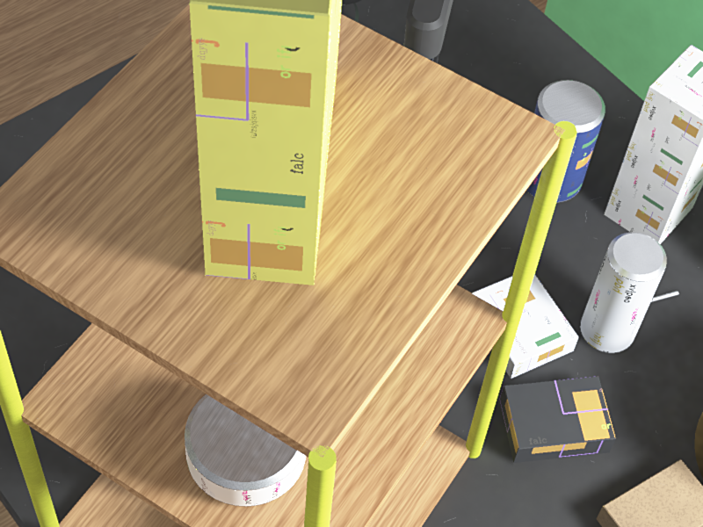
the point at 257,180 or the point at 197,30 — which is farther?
the point at 257,180

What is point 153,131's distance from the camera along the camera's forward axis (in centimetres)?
85.4

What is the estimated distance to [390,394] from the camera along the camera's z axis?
3.332 ft

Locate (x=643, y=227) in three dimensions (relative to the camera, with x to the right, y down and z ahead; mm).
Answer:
(294, -37, 1383)

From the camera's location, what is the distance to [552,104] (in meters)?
1.332

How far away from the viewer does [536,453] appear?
1.240 meters

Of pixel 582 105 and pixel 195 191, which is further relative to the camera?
pixel 582 105

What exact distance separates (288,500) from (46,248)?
274 mm

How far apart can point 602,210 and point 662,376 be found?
0.649 ft

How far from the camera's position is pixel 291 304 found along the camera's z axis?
789 millimetres

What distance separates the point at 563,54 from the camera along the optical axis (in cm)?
153.5

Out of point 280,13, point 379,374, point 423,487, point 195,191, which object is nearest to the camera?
point 280,13

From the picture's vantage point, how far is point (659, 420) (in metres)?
1.284

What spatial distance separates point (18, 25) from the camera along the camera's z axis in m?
2.462

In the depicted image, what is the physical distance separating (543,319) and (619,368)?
0.288 ft

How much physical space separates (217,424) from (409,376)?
0.156 meters

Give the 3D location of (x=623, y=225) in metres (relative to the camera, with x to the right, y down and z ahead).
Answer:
(0.278, -0.039, 1.403)
